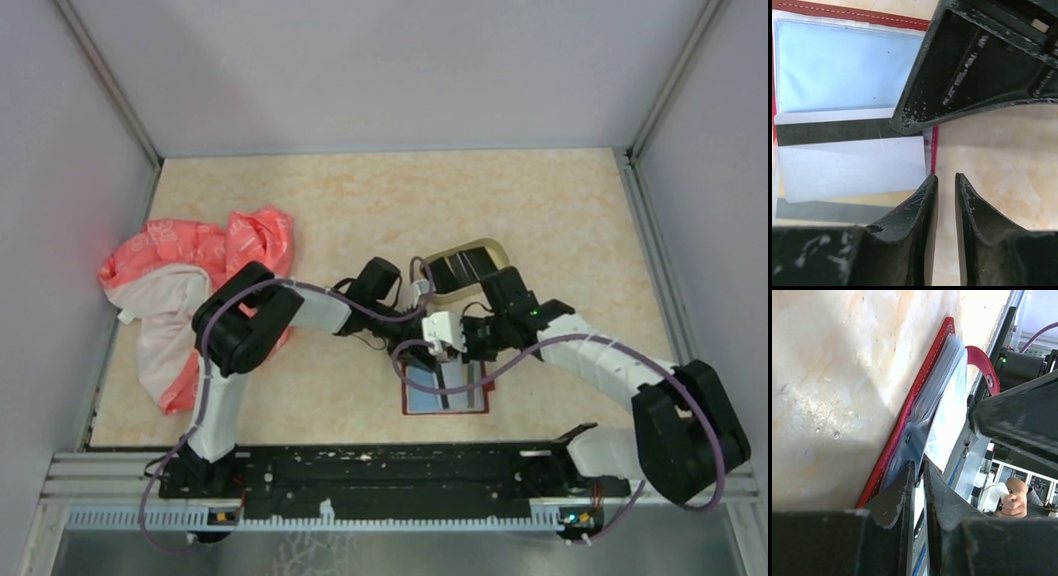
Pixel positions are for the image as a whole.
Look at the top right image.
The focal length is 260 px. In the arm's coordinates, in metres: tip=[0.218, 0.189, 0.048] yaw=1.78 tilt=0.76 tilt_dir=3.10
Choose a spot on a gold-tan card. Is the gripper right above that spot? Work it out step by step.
Gold-tan card: at (849, 199)
Spot straight below the gripper: (935, 165)
Offset right in the picture ≈ -0.059 m
Offset up in the picture ≈ -0.021 m
Picture right, in the arm's axes = (cos(yaw), sin(yaw)) = (cos(1.78), sin(1.78)) = (-0.208, 0.978)
Picture up, in the arm's axes = (-sin(yaw), cos(yaw)) = (-0.978, -0.208)
Move = offset right × picture right + offset up × picture up = -0.059 × (-0.208, 0.978) + (-0.021) × (-0.978, -0.208) = (0.033, -0.053) m
New position = tip + move = (0.218, 0.189) + (0.033, -0.053) = (0.251, 0.136) m
Length of the move = √(0.033² + (-0.053)²) = 0.062 m
Lined up (within 0.02 m)? 0.062 ≥ 0.02, so no
